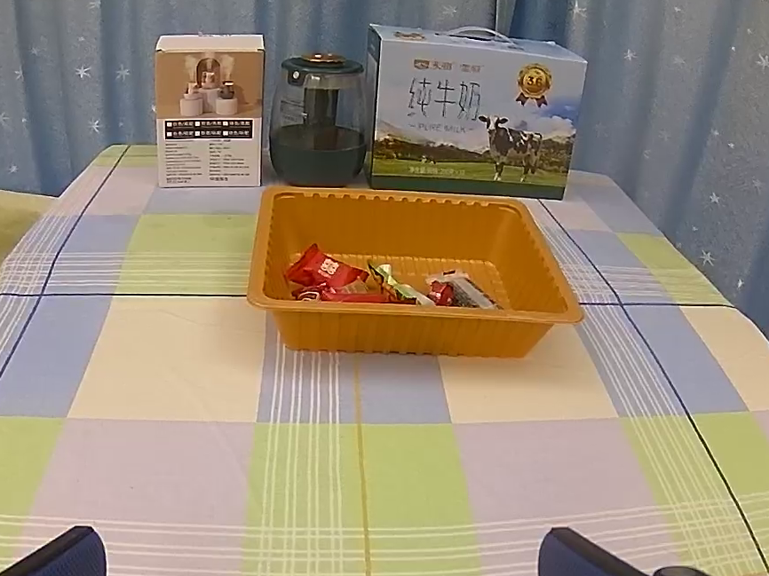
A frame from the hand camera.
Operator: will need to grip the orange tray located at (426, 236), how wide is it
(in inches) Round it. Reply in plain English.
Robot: Just about 11 inches.
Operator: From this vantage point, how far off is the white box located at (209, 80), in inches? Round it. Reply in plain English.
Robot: 30 inches, roughly.
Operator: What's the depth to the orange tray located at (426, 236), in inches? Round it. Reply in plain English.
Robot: 27 inches or so.
